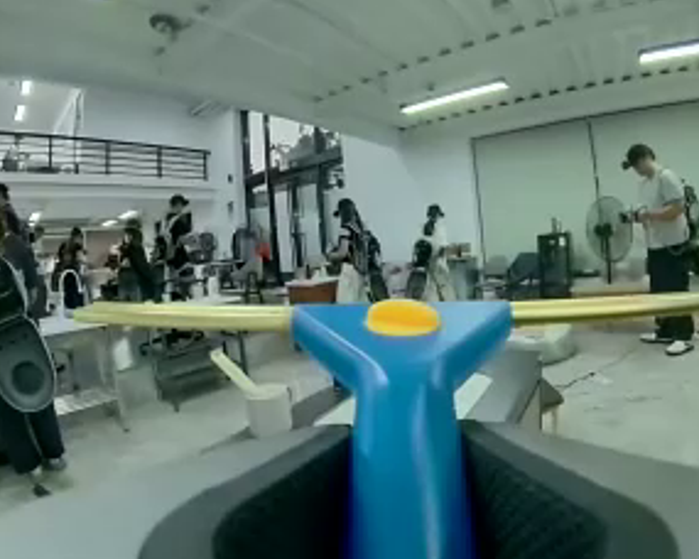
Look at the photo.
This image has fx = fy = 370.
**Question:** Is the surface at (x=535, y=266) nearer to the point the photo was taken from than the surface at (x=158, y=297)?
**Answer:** no

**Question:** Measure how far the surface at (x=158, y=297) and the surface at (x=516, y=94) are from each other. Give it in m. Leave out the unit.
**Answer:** 4.72

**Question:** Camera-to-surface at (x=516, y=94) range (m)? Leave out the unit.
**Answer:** 4.19

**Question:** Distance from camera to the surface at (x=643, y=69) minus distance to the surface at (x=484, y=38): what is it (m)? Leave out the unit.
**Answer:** 0.42

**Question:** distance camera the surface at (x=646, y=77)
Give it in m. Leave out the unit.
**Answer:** 3.40

